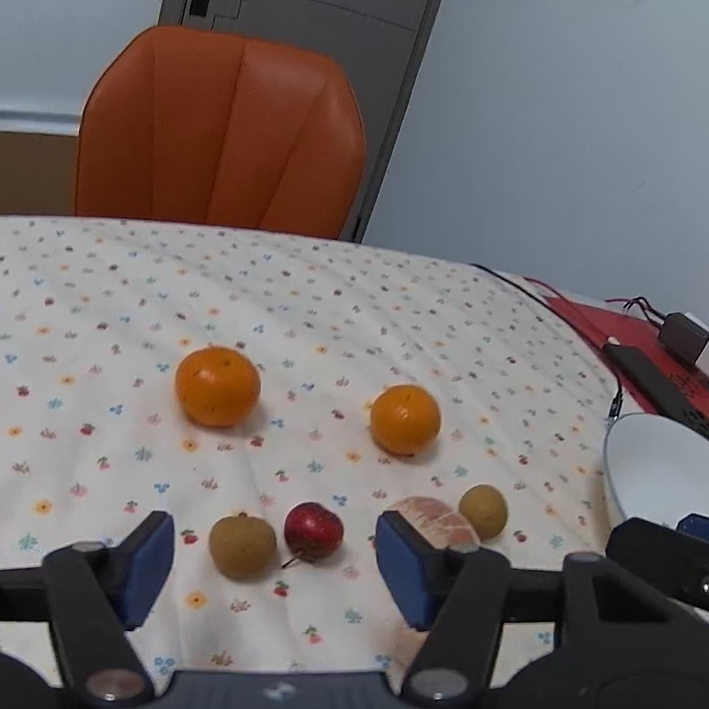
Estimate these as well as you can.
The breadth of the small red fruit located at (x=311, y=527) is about 2.6 centimetres.
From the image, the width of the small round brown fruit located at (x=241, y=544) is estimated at 2.7 centimetres.
